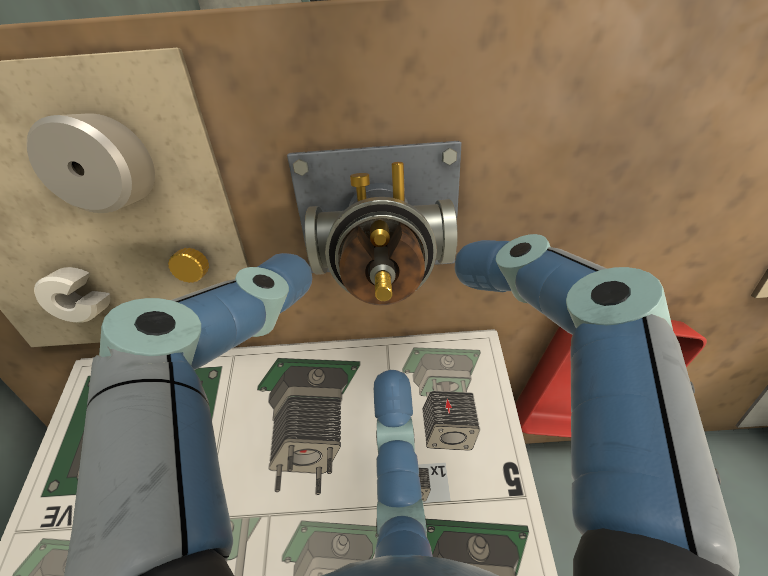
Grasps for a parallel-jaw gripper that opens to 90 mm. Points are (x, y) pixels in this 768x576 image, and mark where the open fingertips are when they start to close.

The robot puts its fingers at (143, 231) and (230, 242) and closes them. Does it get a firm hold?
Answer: No

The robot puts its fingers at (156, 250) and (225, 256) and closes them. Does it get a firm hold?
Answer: Yes

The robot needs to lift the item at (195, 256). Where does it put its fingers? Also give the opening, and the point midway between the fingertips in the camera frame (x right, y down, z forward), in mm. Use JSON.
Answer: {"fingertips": [[166, 240], [216, 282]], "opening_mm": 49, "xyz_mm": [-158, -22, 262]}

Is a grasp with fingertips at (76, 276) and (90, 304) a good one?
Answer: No

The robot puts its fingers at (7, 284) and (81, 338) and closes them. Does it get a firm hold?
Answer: No

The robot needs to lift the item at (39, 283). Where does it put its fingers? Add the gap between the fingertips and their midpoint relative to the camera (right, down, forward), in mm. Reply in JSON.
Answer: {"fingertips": [[40, 261], [112, 320]], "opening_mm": 67, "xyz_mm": [-262, 4, 273]}

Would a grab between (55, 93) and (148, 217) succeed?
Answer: Yes

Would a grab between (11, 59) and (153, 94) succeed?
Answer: No

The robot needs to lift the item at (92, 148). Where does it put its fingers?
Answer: [[64, 94], [139, 217]]

